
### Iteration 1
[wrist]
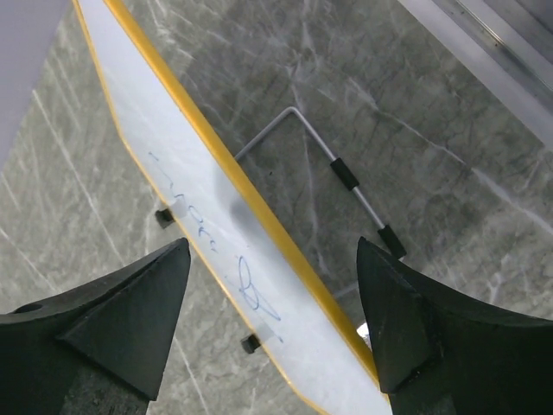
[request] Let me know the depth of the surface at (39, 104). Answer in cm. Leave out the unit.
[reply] 40.8
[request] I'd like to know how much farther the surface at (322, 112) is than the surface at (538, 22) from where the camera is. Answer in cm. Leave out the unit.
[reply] 6.4
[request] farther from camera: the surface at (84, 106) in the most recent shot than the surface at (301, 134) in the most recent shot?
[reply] yes
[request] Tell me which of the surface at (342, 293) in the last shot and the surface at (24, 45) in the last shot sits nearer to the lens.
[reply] surface at (342, 293) in the last shot

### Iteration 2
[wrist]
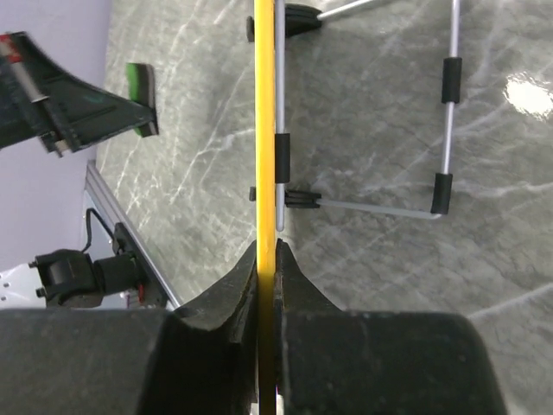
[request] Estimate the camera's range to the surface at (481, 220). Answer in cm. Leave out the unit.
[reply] 21.0

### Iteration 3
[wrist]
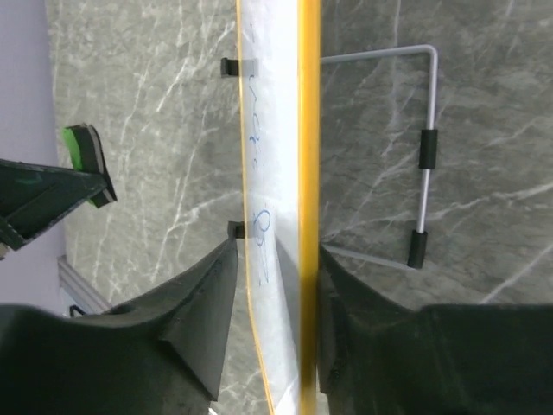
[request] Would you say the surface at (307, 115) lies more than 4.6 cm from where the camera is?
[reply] yes
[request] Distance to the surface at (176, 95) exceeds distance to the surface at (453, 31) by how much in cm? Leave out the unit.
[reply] 17.0
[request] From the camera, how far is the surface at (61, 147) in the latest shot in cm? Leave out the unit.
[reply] 60.4
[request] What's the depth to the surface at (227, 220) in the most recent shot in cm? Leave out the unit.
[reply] 36.6
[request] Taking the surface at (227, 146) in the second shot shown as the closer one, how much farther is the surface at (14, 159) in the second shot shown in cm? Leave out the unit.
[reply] 26.2
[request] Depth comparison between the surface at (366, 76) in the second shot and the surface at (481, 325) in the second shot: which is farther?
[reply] surface at (366, 76) in the second shot
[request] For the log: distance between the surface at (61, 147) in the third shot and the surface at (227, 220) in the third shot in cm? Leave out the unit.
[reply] 43.1
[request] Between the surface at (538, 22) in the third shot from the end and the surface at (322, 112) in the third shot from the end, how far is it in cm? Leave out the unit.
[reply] 14.4
